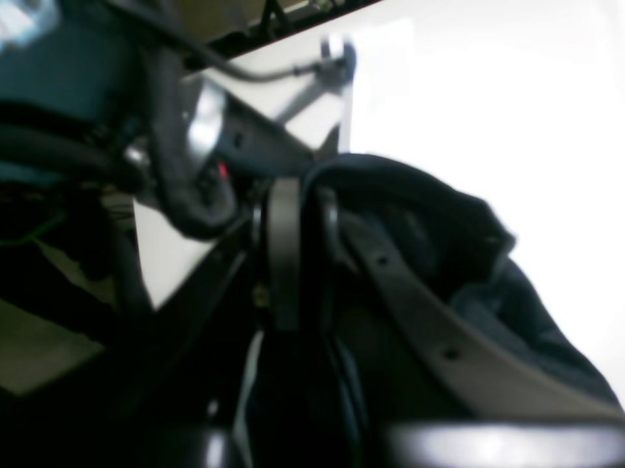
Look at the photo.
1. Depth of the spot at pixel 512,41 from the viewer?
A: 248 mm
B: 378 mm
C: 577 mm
B
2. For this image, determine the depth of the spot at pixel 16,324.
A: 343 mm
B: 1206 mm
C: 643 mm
B
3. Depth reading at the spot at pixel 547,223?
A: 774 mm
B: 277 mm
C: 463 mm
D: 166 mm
B
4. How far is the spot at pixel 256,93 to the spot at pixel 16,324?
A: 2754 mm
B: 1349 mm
B
